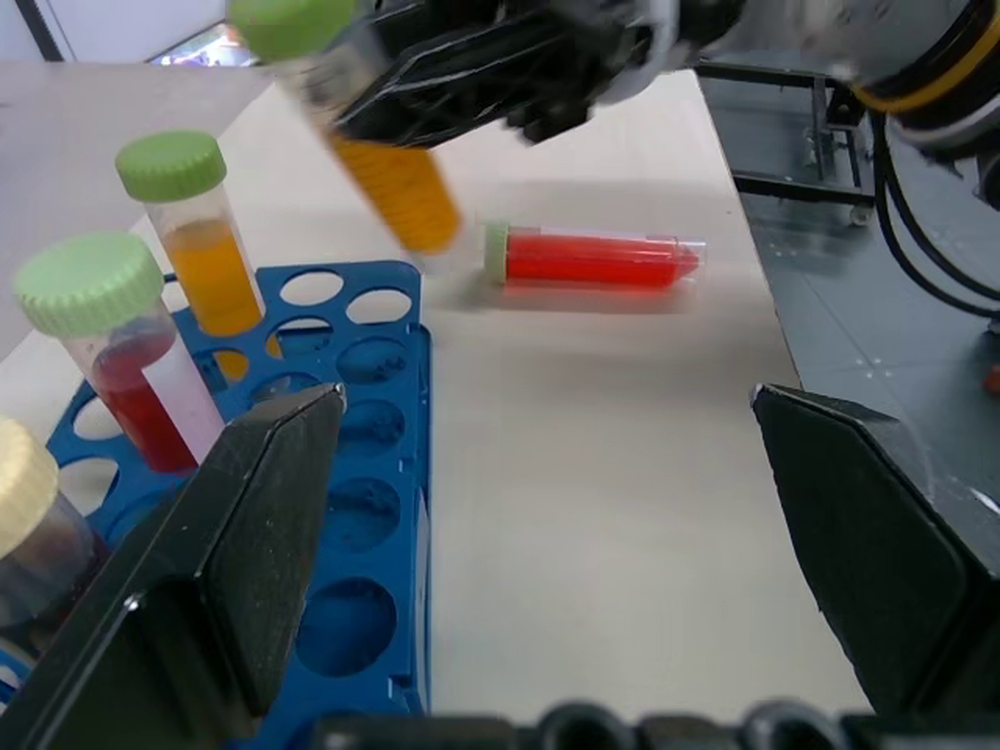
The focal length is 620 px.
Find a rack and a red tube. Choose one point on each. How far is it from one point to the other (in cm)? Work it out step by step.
Rack: pixel (371, 517), depth ≈ 19.9 cm
Red tube: pixel (592, 258), depth ≈ 32.5 cm
Difference in the image plane ≈ 14.1 cm
Depth difference = 32.5 - 19.9 = 12.6 cm
Distance = √(difference in the image plane² + depth difference²) = √(14.1² + 12.6²) = 18.9 cm
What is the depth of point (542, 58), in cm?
17.8
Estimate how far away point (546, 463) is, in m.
0.256
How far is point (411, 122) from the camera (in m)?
0.181
